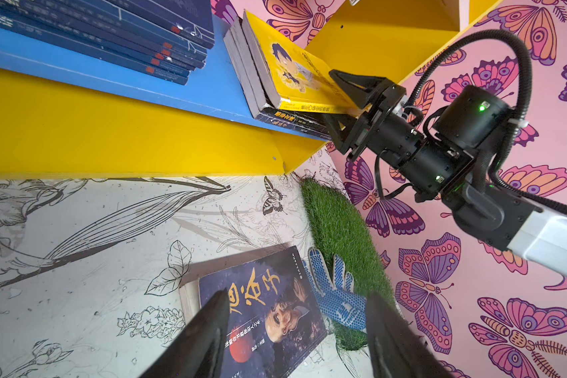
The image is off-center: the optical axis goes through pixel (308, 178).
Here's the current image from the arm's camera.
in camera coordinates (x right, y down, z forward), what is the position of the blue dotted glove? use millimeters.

[80, 216, 402]

